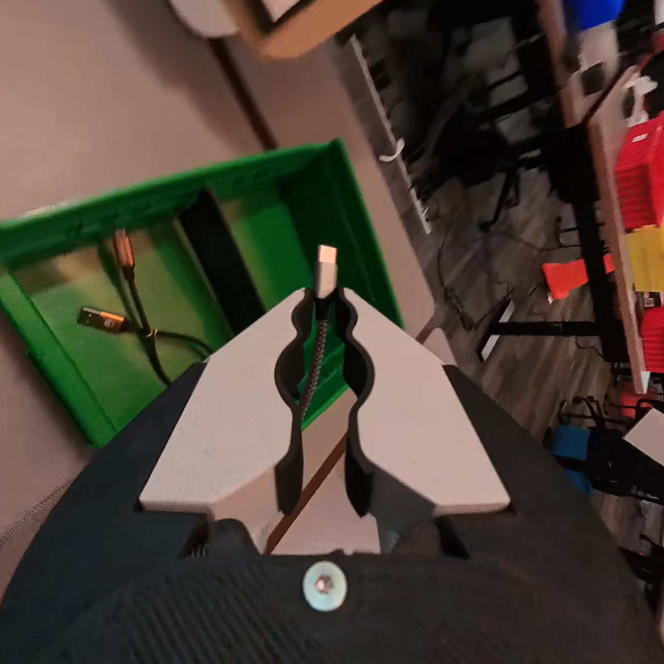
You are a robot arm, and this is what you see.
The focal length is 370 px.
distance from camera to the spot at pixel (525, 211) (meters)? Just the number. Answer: 2.76
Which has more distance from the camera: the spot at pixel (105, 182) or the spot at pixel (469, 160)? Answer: spot at pixel (469, 160)
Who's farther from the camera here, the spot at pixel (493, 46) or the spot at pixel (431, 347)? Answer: spot at pixel (493, 46)
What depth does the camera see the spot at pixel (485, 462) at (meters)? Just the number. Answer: 0.07
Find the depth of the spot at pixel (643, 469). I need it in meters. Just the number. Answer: 2.63
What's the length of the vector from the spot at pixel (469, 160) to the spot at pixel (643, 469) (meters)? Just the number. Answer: 2.43
